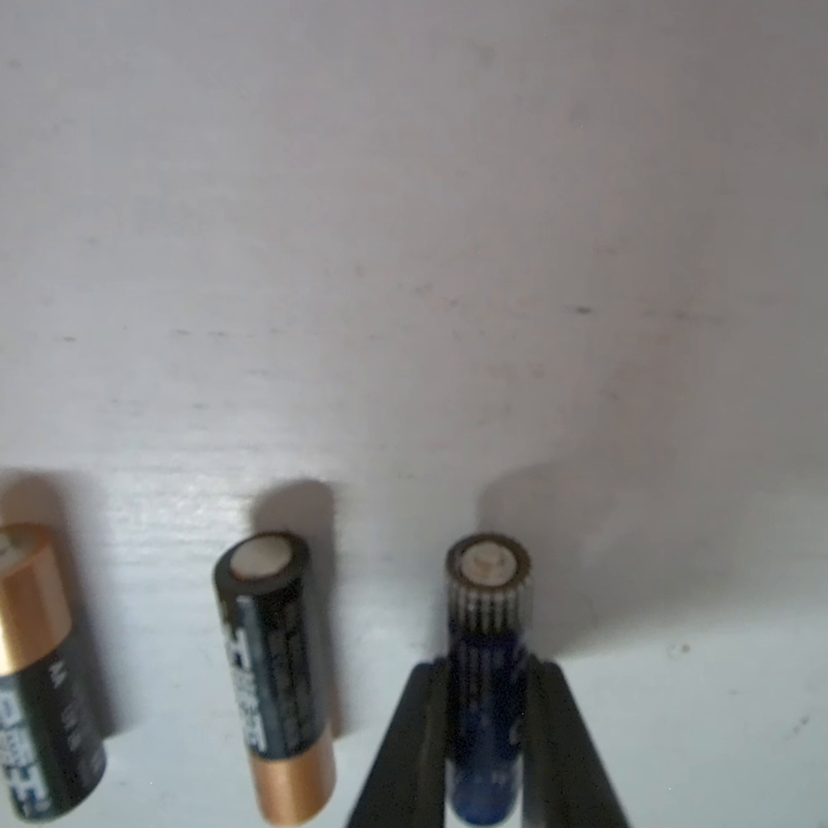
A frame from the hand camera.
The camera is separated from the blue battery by 84 mm.
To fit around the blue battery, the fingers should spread 11 mm.
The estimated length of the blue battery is 47 mm.
